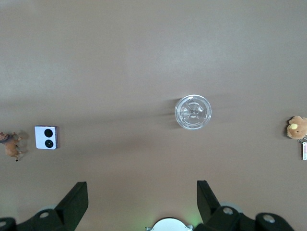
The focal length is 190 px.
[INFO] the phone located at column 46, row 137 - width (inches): 3.2
